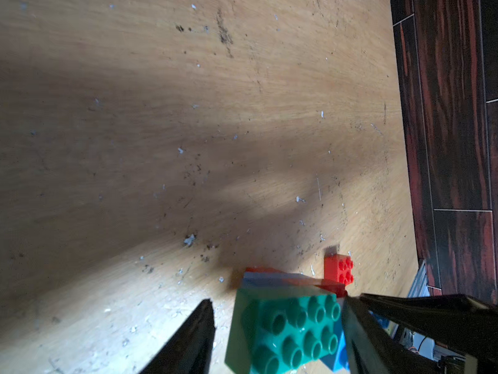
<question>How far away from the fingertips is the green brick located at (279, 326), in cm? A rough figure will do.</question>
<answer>Roughly 1 cm.</answer>
